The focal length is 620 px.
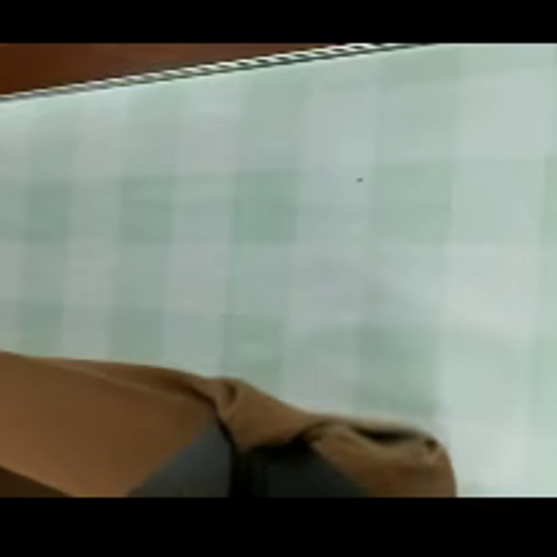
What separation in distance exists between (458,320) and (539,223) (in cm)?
5.7

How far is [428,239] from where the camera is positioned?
12.28 inches

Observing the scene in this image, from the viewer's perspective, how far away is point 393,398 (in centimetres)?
31.0

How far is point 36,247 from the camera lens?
41.4 centimetres

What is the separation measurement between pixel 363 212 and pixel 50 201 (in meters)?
0.217

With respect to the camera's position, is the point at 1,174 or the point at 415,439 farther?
the point at 1,174

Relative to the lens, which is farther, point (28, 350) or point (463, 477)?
point (28, 350)

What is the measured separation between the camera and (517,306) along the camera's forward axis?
29.3 cm

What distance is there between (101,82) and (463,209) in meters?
0.245

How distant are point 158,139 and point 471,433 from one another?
244mm

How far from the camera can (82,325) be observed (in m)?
0.392

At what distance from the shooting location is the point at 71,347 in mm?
394

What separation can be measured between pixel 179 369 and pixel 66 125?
18.4 centimetres

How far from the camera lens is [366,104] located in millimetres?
330

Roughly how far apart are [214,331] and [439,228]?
13.5 centimetres

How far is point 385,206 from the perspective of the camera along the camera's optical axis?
1.056 ft

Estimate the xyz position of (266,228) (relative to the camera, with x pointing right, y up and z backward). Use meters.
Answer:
(-0.007, 0.028, -0.347)

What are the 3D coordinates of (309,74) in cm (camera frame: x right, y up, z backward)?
(1.7, 11.1, -34.5)

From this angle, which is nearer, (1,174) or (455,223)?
(455,223)

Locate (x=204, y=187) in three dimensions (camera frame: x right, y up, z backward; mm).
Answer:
(-44, 53, -365)

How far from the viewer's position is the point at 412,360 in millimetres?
309
